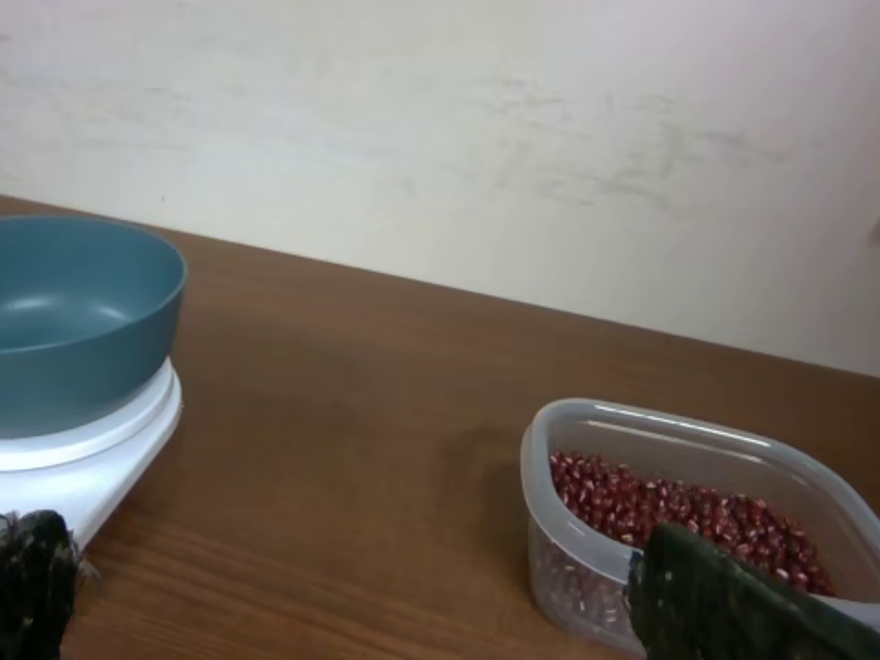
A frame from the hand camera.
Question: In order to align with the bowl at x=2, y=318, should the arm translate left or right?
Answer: left

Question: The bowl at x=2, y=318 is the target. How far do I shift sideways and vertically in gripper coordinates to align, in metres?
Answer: 0.230 m left and 0.079 m down

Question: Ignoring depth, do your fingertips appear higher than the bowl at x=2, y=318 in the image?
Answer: no

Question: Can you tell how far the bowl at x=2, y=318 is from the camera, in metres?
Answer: around 0.375 m

